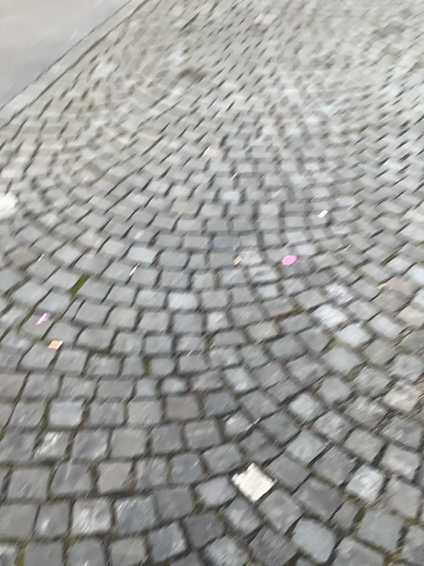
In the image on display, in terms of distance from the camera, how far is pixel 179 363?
6.03ft

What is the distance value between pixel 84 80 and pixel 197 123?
2.17ft

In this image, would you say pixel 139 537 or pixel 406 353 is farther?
pixel 406 353

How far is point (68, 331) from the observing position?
193 centimetres

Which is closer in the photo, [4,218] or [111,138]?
[4,218]

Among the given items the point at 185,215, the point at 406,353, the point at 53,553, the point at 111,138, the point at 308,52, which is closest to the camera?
the point at 53,553

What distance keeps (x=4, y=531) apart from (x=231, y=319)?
857mm

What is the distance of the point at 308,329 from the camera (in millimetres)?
1927

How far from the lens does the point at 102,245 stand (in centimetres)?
221

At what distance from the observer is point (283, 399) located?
68.2 inches

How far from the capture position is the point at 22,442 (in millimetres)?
1638

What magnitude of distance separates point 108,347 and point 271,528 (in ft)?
2.32

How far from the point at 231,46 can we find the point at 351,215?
143cm

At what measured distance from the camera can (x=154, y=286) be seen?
2068mm

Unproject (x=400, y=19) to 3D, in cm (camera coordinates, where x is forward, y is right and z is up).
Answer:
(364, 104, 145)

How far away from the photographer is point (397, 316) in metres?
1.95

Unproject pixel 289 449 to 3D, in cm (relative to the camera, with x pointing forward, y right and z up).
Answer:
(161, 19, -41)

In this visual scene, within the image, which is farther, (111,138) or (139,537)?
(111,138)

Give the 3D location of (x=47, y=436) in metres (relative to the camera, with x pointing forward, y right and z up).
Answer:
(1.65, -0.42, -0.39)

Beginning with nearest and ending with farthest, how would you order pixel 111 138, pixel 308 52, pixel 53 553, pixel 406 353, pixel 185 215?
pixel 53 553
pixel 406 353
pixel 185 215
pixel 111 138
pixel 308 52

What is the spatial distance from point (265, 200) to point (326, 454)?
1.08m

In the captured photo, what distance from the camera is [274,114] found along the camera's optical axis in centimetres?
284

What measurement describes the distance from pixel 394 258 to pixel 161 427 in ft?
3.22
